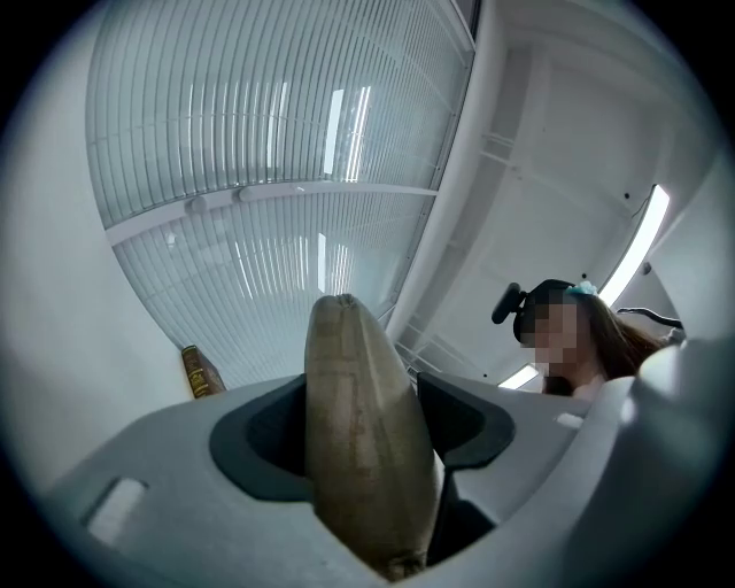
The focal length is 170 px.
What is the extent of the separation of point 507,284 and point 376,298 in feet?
6.105

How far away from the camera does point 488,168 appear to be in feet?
4.878

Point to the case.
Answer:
(343, 380)

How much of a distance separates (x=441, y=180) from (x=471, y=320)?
2206 millimetres

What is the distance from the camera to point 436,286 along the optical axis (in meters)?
2.625

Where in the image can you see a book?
[200, 370]

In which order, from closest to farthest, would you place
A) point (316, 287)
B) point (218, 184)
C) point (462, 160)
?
1. point (218, 184)
2. point (316, 287)
3. point (462, 160)

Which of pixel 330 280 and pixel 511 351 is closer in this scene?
pixel 330 280

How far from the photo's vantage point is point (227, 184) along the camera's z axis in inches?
10.62

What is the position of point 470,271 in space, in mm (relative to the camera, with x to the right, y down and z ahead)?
(1407, -259, 2167)

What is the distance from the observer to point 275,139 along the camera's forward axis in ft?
0.947

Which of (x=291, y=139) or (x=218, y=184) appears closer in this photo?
(x=218, y=184)

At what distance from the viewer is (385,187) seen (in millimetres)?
666

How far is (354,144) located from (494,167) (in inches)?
78.23

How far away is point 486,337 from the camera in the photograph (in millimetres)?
2398

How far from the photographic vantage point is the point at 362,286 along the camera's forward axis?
40.80 inches

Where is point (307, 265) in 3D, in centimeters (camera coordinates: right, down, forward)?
(-21.5, -8.8, 60.0)

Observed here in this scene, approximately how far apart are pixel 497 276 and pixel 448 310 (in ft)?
3.086

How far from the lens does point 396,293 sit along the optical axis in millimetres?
1683
